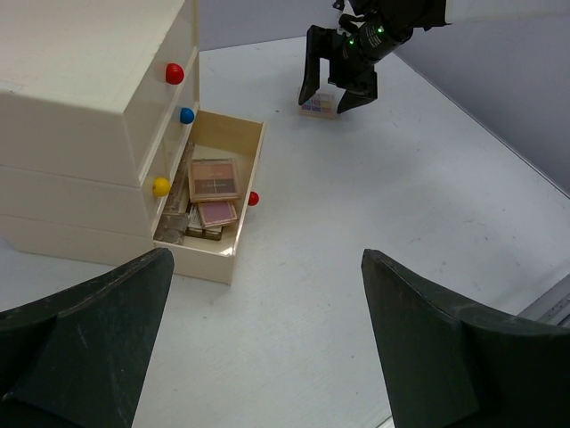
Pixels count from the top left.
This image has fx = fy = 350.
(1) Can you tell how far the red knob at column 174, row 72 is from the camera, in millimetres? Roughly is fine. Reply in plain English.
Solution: From the viewpoint of this photo, the red knob at column 174, row 72 is 324 mm away.
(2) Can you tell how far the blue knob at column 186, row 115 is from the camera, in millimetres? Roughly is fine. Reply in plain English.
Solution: From the viewpoint of this photo, the blue knob at column 186, row 115 is 410 mm away.
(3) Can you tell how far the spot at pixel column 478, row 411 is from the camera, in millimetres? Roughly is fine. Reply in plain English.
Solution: From the viewpoint of this photo, the spot at pixel column 478, row 411 is 67 mm away.
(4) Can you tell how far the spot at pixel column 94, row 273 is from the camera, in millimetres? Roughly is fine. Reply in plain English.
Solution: From the viewpoint of this photo, the spot at pixel column 94, row 273 is 409 mm away.
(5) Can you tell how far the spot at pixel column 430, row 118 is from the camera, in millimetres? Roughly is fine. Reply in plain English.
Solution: From the viewpoint of this photo, the spot at pixel column 430, row 118 is 698 mm away.
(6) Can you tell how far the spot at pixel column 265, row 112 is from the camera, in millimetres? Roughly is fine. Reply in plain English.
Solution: From the viewpoint of this photo, the spot at pixel column 265, row 112 is 627 mm away.
